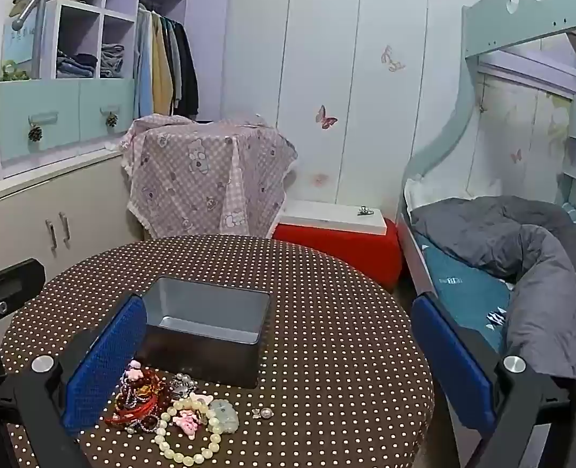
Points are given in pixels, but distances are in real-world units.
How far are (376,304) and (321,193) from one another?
4.788ft

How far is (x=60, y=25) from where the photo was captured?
2.877 ft

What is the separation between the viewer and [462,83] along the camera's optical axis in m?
1.509

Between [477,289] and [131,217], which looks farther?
[131,217]

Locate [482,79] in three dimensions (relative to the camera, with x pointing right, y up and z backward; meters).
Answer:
(1.122, 0.846, -1.499)

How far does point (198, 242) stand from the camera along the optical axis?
62.5 centimetres

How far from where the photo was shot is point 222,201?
120.1cm

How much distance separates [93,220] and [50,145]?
0.312 metres

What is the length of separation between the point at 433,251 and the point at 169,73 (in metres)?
1.439

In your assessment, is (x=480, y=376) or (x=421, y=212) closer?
(x=480, y=376)

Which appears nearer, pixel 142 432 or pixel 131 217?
pixel 142 432

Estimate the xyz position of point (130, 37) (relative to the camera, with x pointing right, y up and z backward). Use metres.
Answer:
(-0.695, 0.853, -1.145)

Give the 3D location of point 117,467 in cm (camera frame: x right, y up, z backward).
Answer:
(-14.1, -20.6, -20.3)

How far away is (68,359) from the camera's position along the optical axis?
0.221 ft

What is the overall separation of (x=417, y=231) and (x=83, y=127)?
1495 mm

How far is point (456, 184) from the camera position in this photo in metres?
1.741

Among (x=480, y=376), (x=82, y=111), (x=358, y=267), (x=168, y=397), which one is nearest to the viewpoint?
(x=480, y=376)

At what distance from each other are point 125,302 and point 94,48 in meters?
1.316

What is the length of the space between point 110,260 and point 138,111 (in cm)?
102.3

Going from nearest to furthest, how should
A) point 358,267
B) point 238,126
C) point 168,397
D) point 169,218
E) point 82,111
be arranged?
point 168,397 → point 82,111 → point 169,218 → point 238,126 → point 358,267

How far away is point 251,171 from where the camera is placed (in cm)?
129.0

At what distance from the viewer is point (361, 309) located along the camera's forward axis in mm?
468

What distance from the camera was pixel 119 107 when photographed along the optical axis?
1171 mm
